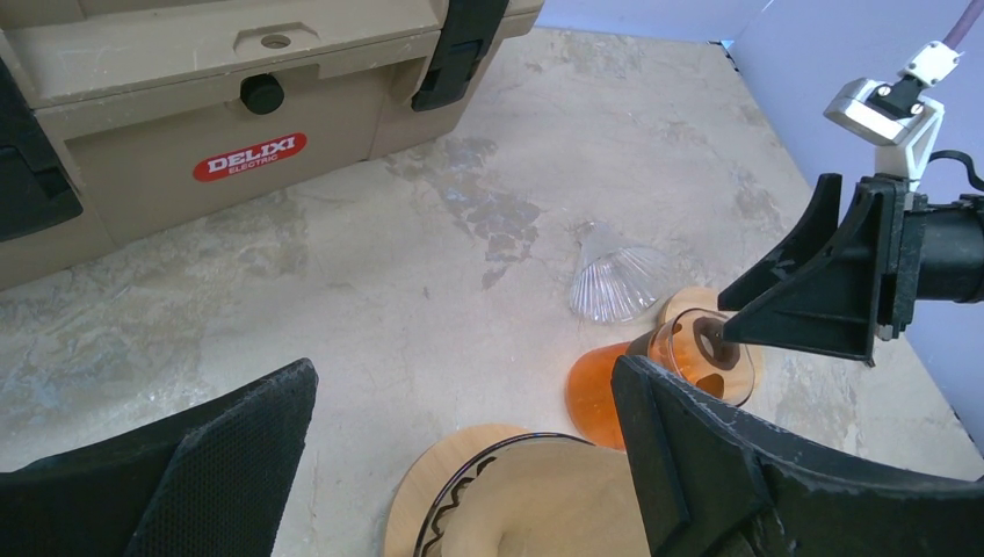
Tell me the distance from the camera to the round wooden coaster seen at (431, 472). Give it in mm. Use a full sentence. The depth of the round wooden coaster seen at (431, 472) is 352 mm.
